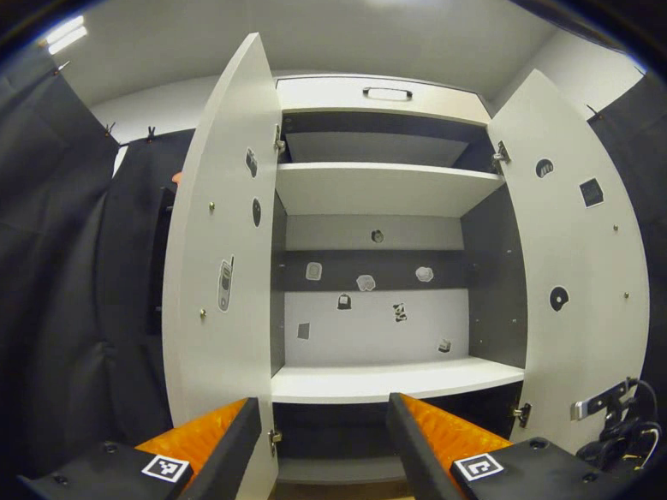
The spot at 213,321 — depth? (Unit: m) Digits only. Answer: 0.183
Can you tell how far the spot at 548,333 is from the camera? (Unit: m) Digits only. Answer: 0.319
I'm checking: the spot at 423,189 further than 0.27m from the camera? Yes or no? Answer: yes
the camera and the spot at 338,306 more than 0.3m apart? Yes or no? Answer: yes
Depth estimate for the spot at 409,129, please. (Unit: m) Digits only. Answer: 0.564
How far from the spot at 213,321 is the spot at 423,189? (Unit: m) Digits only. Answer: 0.498
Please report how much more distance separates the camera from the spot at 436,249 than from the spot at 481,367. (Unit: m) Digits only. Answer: 0.223
